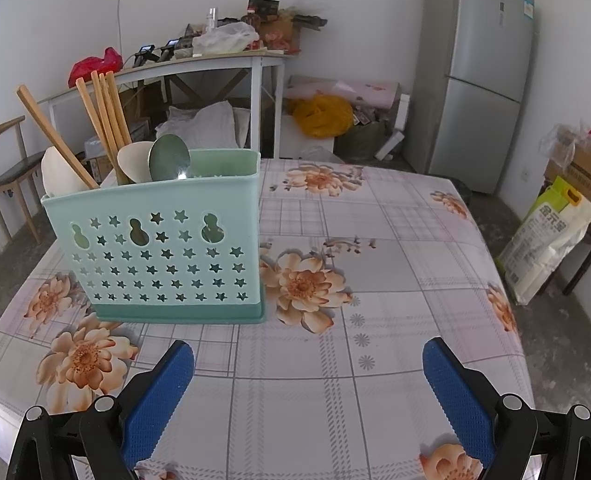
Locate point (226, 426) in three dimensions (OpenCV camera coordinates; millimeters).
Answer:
(-53, 137, 174)

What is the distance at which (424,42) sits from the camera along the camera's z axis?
1533 millimetres

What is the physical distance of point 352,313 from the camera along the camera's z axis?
0.898ft

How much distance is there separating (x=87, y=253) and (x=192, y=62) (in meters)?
0.925

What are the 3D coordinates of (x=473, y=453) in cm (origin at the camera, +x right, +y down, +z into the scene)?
(5.0, 5.9, 5.1)

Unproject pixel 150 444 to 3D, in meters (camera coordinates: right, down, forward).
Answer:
(-0.044, 0.059, 0.060)

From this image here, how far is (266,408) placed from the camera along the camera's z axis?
19.0cm

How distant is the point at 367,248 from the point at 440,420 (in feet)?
0.767

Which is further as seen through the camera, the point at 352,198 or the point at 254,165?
the point at 352,198

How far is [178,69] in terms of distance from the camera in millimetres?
849

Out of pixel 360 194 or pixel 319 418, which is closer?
pixel 319 418

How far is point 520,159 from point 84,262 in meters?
2.206

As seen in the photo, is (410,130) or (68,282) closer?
(68,282)

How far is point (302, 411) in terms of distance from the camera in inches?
7.45

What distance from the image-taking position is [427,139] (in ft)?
5.422

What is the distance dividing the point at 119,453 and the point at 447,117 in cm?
187.8

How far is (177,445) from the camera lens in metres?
0.156

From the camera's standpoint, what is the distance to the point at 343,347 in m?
0.240

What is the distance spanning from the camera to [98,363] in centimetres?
20.3

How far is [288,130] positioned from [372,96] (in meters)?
0.643

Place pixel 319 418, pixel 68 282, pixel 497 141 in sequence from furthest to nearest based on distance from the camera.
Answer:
pixel 497 141 > pixel 68 282 > pixel 319 418

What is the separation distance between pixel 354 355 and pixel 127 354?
0.691 ft

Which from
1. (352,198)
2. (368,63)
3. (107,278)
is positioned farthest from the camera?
(368,63)
